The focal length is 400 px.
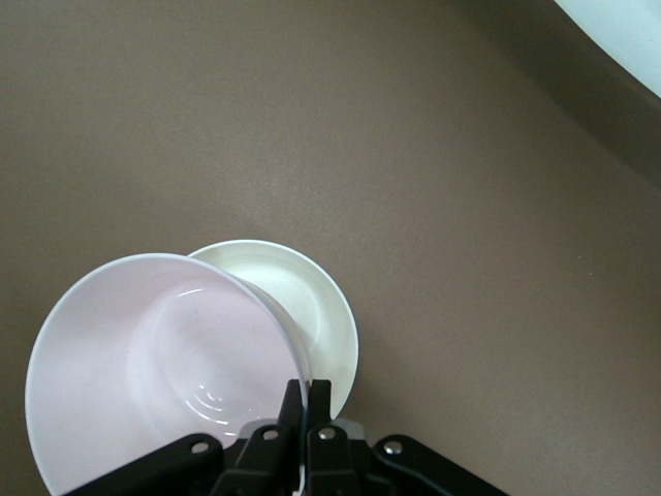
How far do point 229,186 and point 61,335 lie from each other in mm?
132

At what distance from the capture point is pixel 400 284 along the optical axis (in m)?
0.262

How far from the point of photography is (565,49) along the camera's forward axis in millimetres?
279

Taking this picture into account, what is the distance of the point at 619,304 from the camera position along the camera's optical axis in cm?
27.4

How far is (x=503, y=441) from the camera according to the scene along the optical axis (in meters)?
0.264

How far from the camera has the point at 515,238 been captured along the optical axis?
27.0 centimetres

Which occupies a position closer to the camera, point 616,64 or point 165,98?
point 165,98

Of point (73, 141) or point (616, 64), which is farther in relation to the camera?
point (616, 64)

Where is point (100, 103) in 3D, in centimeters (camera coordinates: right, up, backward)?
(-14.8, 9.4, -25.2)

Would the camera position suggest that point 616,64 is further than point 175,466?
Yes

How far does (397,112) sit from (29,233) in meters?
0.246

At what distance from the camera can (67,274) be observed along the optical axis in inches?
9.69

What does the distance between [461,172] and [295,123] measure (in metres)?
0.115

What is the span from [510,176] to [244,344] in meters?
0.206

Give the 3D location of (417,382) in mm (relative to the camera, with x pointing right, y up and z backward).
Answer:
(55, -85, -260)

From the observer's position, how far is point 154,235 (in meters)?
0.251

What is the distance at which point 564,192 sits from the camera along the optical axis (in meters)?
0.274

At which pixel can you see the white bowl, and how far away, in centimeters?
[311,309], 24.2 centimeters
